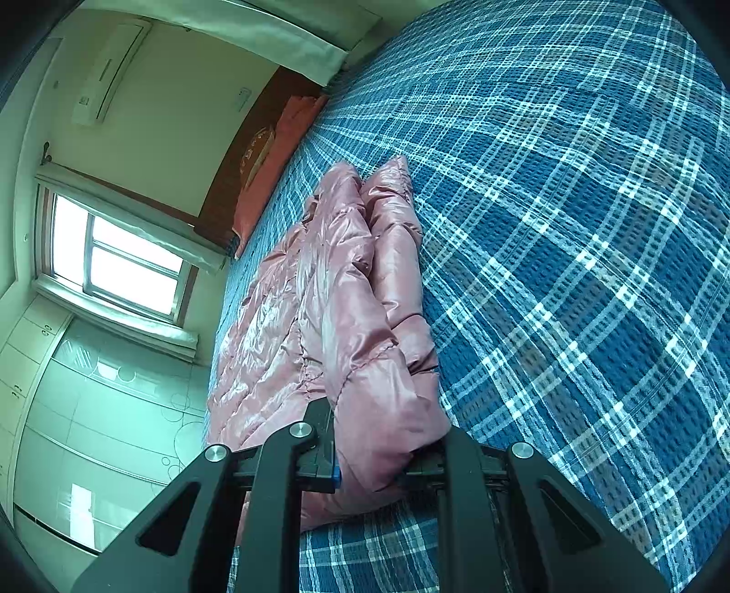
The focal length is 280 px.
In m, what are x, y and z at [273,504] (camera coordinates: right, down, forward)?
(-0.022, 0.044, 0.049)

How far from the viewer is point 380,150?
37.1 cm

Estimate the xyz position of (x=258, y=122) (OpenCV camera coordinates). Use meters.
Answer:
(-0.696, -1.156, 1.390)

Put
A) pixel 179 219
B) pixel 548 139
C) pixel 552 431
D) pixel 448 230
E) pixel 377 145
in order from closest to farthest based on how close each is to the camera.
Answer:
pixel 552 431, pixel 548 139, pixel 448 230, pixel 377 145, pixel 179 219

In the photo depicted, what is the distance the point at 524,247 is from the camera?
6.22 inches

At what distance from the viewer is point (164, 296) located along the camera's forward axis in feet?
6.941

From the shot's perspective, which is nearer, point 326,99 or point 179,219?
point 326,99

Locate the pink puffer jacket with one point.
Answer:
(332,292)

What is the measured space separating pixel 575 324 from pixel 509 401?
56 millimetres

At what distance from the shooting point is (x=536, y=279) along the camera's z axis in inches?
5.78

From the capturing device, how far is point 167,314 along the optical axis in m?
2.223

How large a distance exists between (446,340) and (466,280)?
45 mm

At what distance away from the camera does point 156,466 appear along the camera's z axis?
144.6 centimetres

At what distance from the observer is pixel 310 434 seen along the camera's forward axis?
0.077m

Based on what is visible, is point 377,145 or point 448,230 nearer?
point 448,230

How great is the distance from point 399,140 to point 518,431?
36.5 cm

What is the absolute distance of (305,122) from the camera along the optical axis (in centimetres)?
111.2

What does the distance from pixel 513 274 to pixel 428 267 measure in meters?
0.076
